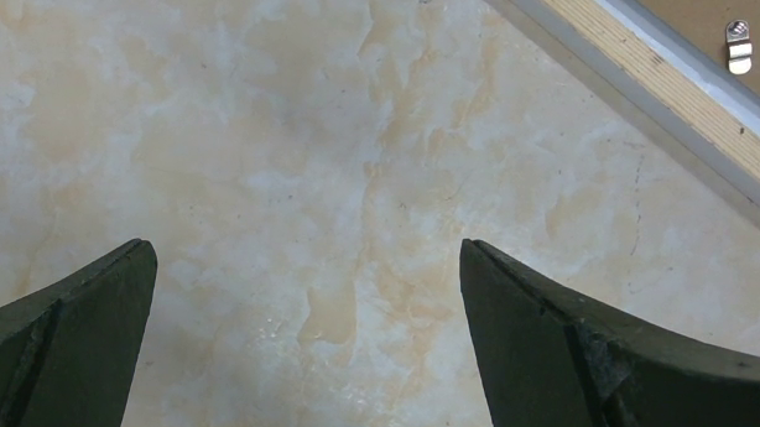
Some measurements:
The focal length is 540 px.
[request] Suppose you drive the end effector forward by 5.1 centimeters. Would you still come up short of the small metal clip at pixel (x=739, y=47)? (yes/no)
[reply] yes
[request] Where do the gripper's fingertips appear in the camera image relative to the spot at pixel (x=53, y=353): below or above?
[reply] In the camera image, the gripper's fingertips are above the spot at pixel (x=53, y=353).
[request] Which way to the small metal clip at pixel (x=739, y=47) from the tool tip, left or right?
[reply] Right, judging by the image.
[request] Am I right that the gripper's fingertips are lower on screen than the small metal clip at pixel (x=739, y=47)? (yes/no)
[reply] Yes.
